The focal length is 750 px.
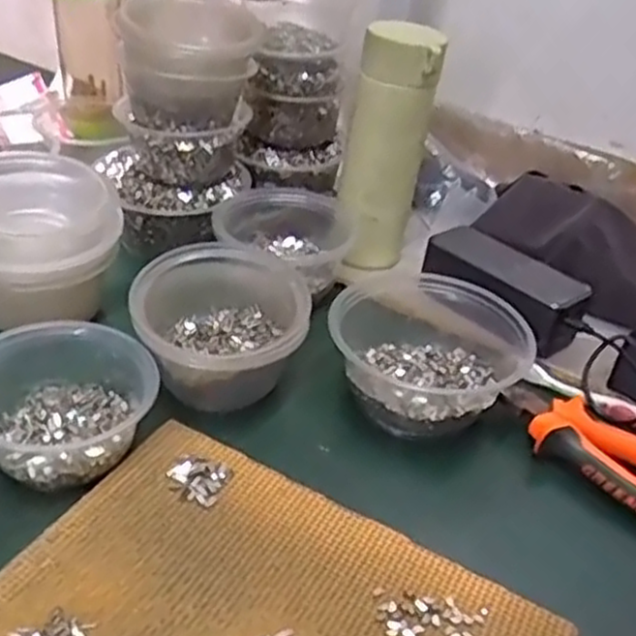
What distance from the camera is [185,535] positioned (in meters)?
0.41

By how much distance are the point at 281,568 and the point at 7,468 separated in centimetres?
16.8

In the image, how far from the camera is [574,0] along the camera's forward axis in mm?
793

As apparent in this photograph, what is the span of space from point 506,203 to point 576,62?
27.1 centimetres

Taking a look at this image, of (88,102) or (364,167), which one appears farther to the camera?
(88,102)

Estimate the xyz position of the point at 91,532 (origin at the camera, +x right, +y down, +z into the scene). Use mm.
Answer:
(-125, 118, 408)

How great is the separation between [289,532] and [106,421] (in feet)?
0.45

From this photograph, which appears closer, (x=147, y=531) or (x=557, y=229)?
(x=147, y=531)

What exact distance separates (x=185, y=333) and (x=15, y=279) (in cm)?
12.8

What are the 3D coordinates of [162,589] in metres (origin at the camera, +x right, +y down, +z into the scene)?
(-0.081, 0.141, 0.384)

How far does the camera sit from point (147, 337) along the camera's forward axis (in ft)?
1.53

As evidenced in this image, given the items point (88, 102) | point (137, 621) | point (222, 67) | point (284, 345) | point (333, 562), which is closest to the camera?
point (137, 621)

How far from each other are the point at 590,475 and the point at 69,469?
319 mm

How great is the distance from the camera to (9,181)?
563 millimetres

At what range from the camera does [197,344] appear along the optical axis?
1.725ft

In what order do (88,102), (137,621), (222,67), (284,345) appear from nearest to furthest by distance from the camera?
1. (137,621)
2. (284,345)
3. (222,67)
4. (88,102)

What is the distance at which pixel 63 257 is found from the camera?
546mm

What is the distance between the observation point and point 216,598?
0.38 meters

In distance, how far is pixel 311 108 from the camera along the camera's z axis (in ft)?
2.22

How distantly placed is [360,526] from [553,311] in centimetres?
23.3

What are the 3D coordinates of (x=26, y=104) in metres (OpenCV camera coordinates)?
(-0.310, -0.227, 0.803)

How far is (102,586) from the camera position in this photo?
382mm

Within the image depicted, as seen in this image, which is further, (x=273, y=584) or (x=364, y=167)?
(x=364, y=167)
